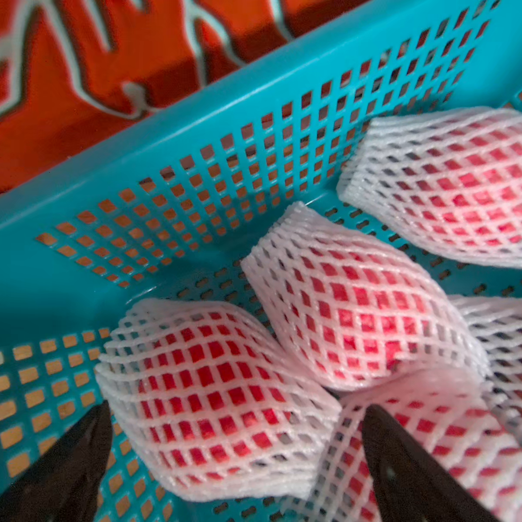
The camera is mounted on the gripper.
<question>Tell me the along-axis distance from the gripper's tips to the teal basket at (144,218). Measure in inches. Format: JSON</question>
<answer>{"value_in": 3.3}</answer>
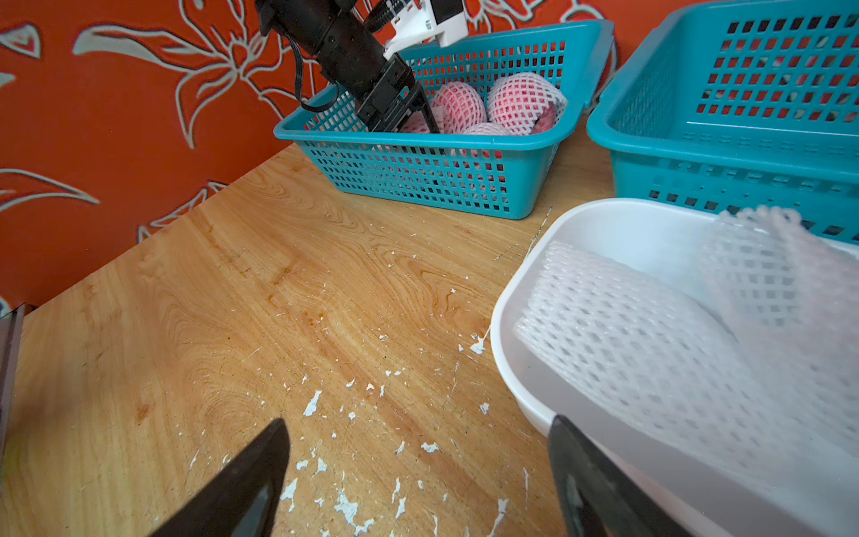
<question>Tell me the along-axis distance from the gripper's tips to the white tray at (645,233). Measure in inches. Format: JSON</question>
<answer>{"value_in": 5.5}</answer>
